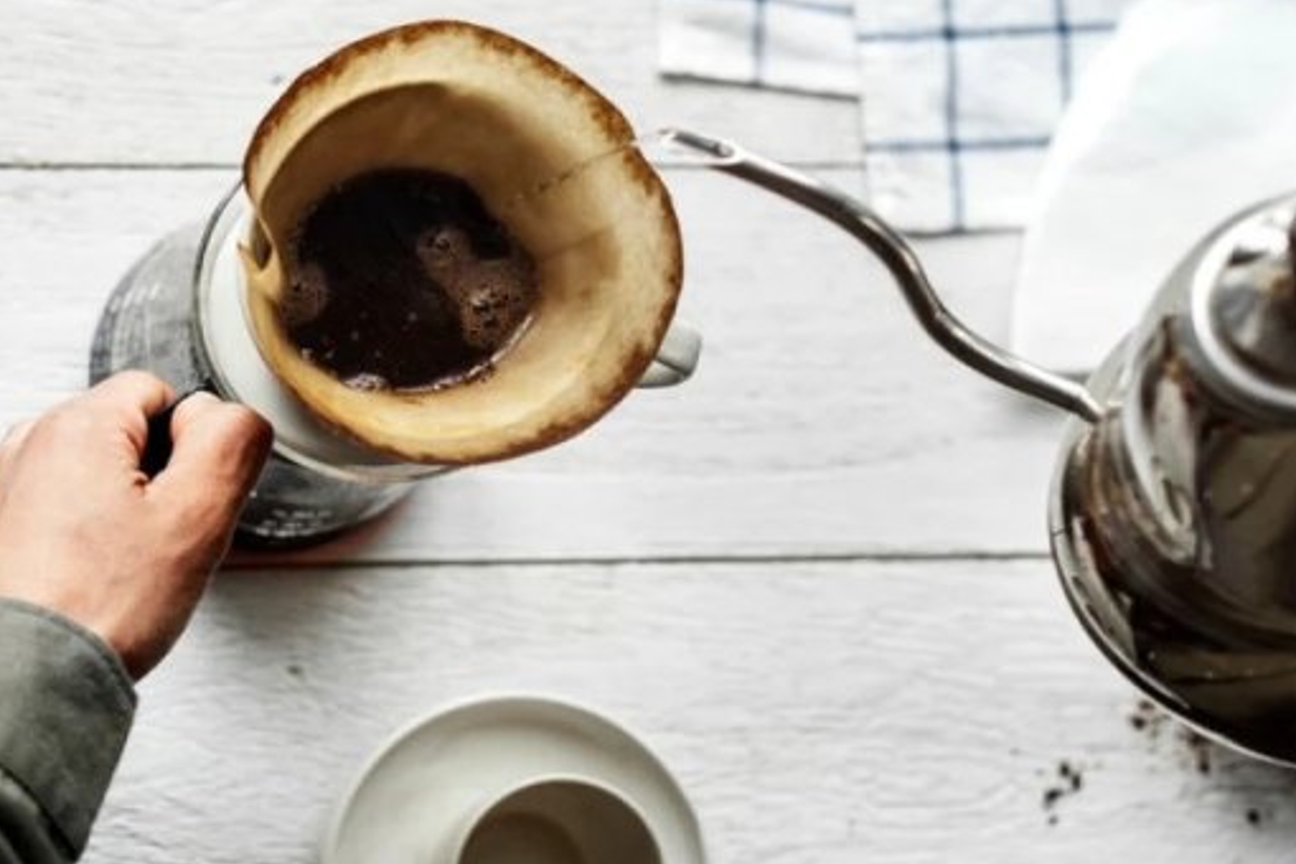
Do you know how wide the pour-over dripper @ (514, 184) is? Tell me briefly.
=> The pour-over dripper @ (514, 184) measures 124 mm across.
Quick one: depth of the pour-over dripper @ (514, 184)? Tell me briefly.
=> The pour-over dripper @ (514, 184) is at a depth of 949 mm.
